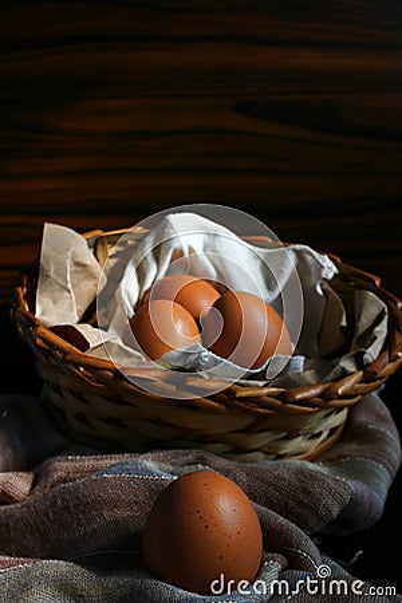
the brown egg @ (203, 533) width (inches) = 1.7
